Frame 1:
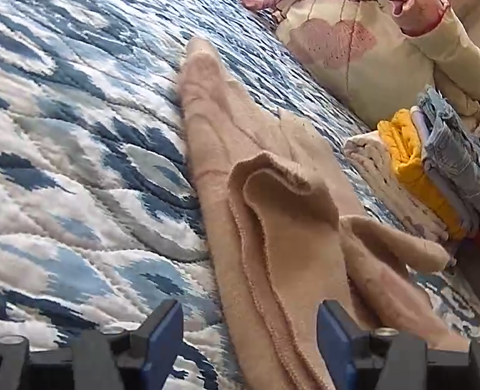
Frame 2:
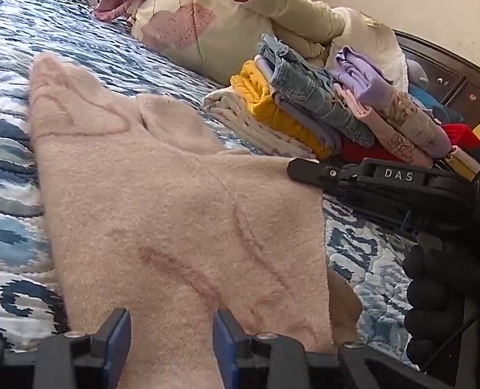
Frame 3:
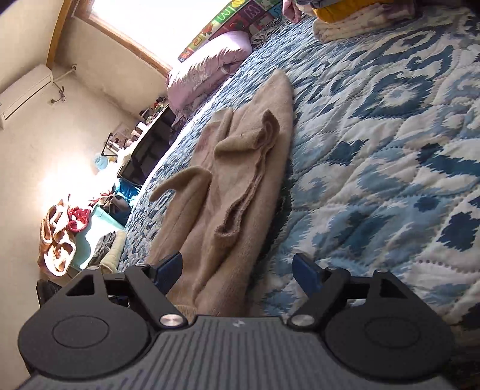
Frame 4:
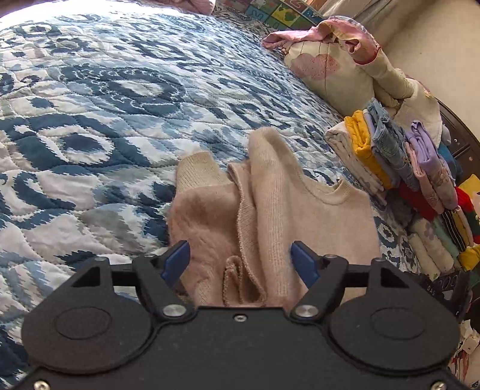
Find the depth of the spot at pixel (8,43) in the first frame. 0.277 meters
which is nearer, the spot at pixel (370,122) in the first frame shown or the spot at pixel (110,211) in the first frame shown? the spot at pixel (110,211) in the first frame shown
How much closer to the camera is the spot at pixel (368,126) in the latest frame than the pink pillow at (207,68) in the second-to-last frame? 0.678 meters
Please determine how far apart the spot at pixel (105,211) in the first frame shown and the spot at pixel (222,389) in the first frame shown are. 0.111 meters
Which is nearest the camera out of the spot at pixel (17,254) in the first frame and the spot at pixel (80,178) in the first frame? the spot at pixel (17,254) in the first frame
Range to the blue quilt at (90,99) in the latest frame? 0.220 meters
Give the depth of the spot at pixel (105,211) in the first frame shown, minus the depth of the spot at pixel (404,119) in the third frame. 0.103 meters
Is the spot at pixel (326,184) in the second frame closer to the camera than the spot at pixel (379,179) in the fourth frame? yes
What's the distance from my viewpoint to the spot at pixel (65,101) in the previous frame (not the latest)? 1.717 meters
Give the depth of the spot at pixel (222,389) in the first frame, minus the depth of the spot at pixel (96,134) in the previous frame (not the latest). -1.696 meters
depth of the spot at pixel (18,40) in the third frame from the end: 0.500 meters
